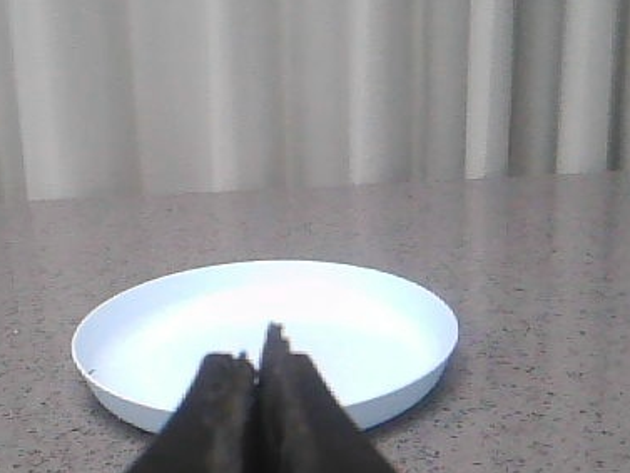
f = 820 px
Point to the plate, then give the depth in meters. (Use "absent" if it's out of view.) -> 360,321, 0.450 metres
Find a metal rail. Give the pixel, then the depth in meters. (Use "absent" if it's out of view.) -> absent
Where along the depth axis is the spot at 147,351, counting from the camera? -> 0.419 metres, roughly.
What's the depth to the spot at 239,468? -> I'd say 0.088 metres.
